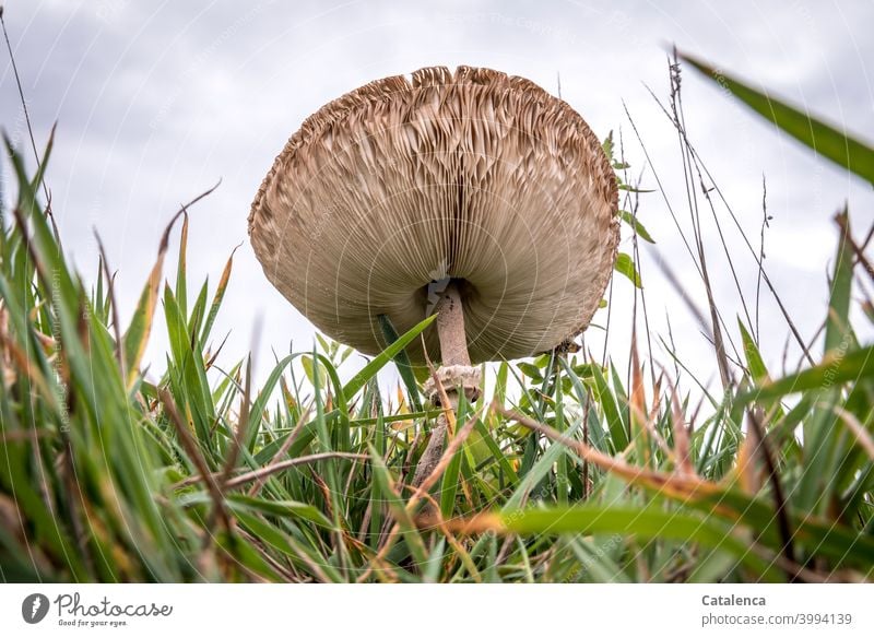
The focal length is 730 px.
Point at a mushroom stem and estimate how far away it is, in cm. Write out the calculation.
Position in the image: (448, 375)
Edges: (420, 484), (457, 285)
Span in the image = √((457 - 420)² + (484 - 285)²) = 202 px
Real span ≈ 9.9 cm
Depth = focal length × real span / span in the image = 730 × 9.9 / 202 = 35.8 cm
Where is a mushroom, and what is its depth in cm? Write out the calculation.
Position in the image: (443, 217)
Edges: (252, 211), (616, 227)
Span in the image = √((616 - 252)² + (227 - 211)²) = 364 px
Real span ≈ 16.7 cm
Depth = focal length × real span / span in the image = 730 × 16.7 / 364 = 33.5 cm
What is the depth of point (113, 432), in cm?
16.5
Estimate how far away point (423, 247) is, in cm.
35.3
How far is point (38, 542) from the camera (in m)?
0.167
